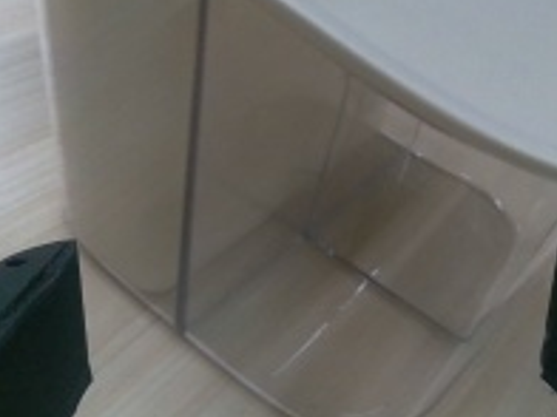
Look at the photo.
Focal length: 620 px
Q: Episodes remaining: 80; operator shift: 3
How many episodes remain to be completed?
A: There are 80 episodes remaining.
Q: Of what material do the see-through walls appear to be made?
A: They appear to be made of clear or lightly tinted plastic.
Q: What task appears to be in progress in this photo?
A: The gripper appears to be positioned close to a container, possibly to grasp or inspect it.
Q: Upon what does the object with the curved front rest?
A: A light wood-look surface.
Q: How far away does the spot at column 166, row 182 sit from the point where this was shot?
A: approximately 6.1 inches
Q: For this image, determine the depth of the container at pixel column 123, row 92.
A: approximately 5.8 inches
